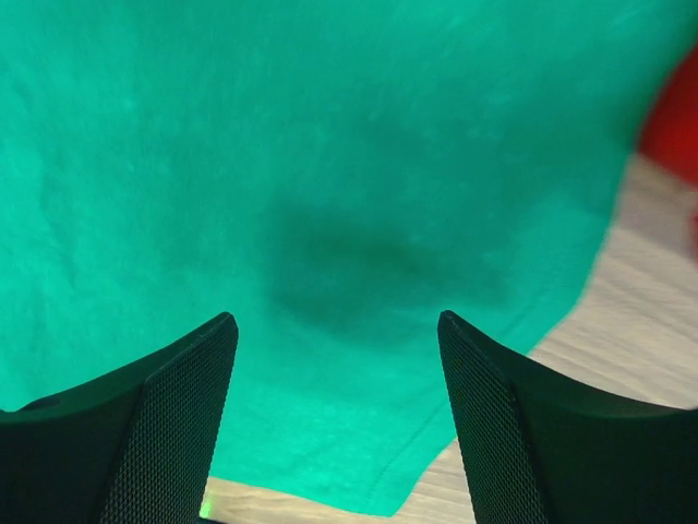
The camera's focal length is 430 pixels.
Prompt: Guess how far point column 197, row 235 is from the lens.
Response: I'd say 16.2 cm.

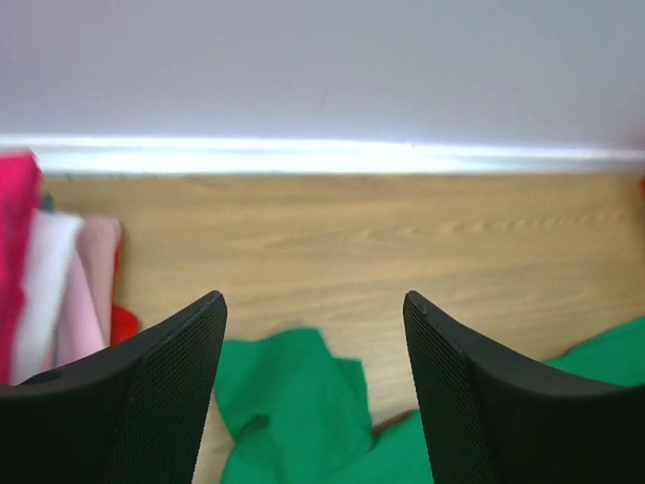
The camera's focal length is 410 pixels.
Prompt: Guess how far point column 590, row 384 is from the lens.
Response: I'd say 6.7 cm.

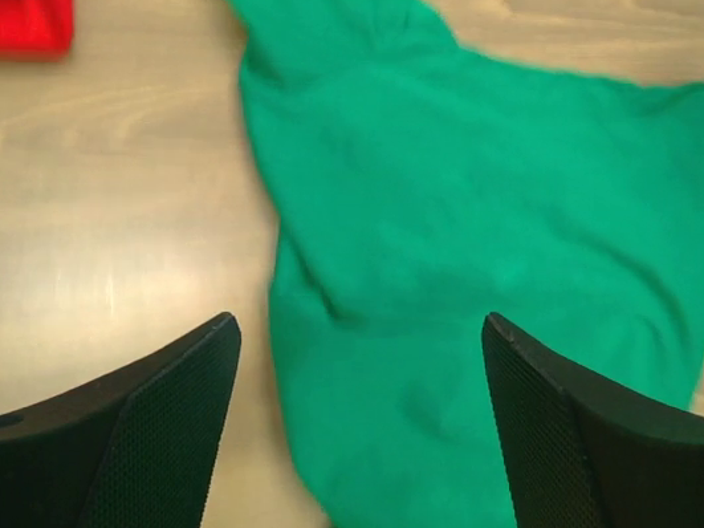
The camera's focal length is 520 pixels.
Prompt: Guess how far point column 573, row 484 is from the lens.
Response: I'd say 8.0 cm.

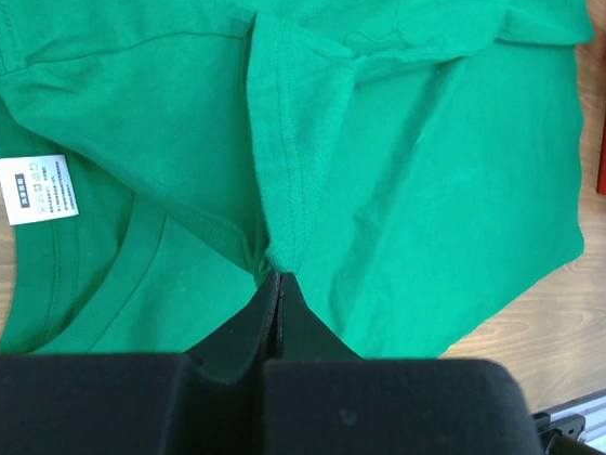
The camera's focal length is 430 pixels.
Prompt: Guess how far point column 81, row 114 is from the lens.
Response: I'd say 20.0 cm.

